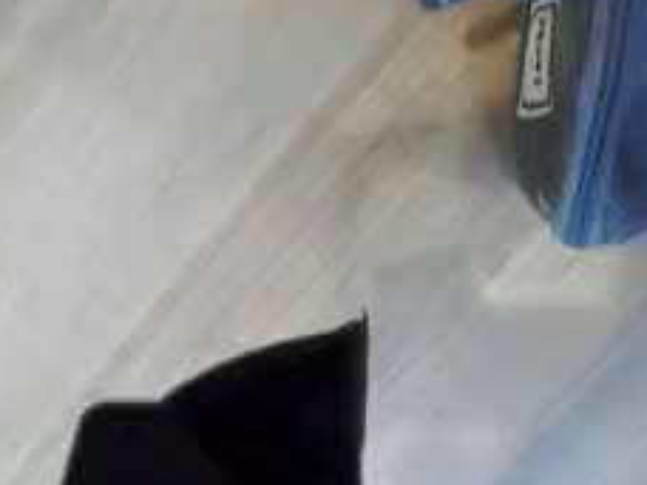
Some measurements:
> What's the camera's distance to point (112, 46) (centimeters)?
41.4
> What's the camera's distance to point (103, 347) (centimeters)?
42.1
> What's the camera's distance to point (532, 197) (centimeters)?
37.1
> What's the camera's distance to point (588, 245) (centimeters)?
31.6
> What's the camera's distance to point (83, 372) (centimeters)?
42.4
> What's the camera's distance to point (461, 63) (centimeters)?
38.0
